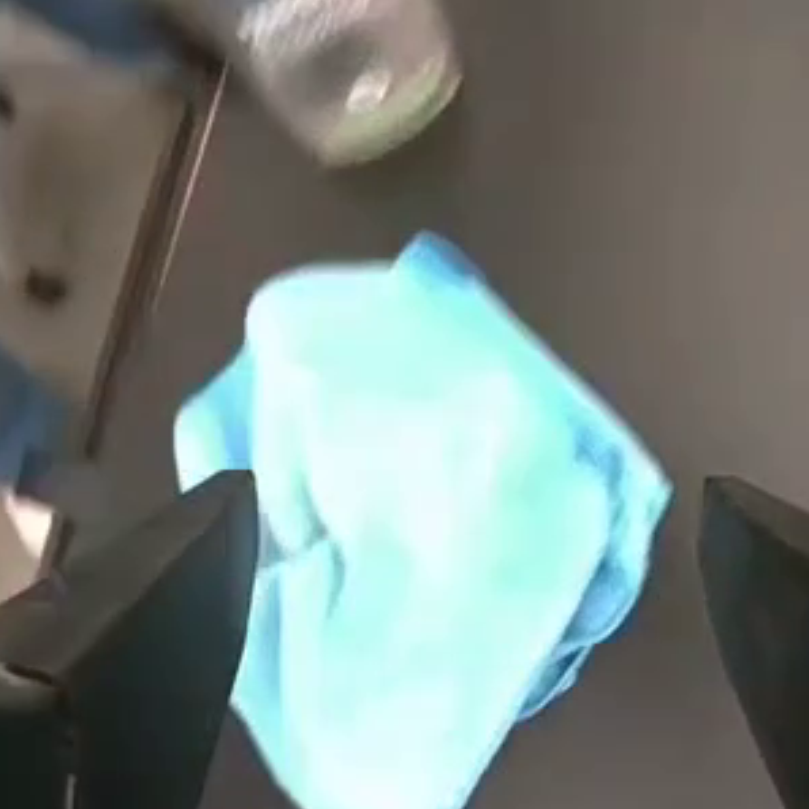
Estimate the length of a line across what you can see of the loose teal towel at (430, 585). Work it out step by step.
True size ≈ 16.9 cm
Endpoints: (223, 367), (545, 705)
Size in pixels = √((545 - 223)² + (705 - 367)²) = 467 px
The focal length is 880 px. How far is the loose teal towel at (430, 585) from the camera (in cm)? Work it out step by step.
Depth = focal length × true size / size in pixels = 880 × 16.9 / 467 = 31.8 cm
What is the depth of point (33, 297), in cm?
132.2
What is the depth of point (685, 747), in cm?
29.7
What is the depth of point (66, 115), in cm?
135.2
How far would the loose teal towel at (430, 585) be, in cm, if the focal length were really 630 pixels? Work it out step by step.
Depth = focal length × true size / size in pixels = 630 × 16.9 / 467 = 22.8 cm
